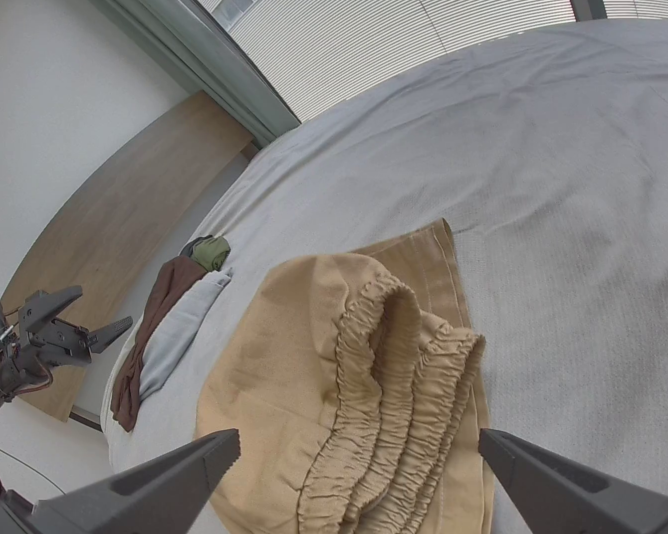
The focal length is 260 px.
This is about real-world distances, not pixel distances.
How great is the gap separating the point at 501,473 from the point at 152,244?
115.2 centimetres

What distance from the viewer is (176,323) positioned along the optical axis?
43.5 cm

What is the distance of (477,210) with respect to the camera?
20.3 centimetres

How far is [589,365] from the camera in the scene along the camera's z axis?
87mm

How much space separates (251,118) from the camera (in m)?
1.23

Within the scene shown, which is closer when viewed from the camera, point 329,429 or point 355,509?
point 355,509

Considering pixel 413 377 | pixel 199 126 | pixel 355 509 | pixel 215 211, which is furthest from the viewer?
pixel 199 126

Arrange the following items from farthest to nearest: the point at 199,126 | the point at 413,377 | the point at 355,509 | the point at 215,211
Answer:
the point at 199,126
the point at 215,211
the point at 413,377
the point at 355,509

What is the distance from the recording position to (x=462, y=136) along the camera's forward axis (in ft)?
0.97

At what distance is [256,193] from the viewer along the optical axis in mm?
726

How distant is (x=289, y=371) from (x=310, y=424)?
0.05 meters

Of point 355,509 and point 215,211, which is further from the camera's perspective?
point 215,211

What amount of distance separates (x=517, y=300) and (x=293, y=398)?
0.532ft

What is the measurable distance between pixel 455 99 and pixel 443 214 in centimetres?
31.4

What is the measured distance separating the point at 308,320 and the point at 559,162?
262mm

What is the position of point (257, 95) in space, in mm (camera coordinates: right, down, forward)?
(-373, -825, 1124)

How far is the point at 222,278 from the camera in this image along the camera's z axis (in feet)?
1.51

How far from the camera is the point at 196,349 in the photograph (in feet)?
1.27

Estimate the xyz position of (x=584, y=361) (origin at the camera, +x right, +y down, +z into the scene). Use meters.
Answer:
(0.128, 0.045, 0.090)

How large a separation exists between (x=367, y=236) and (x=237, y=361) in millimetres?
177

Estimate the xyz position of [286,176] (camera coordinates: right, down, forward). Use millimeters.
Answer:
(-121, -227, 638)

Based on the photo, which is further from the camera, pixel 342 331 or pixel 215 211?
pixel 215 211

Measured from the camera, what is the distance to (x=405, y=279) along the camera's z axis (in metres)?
0.20
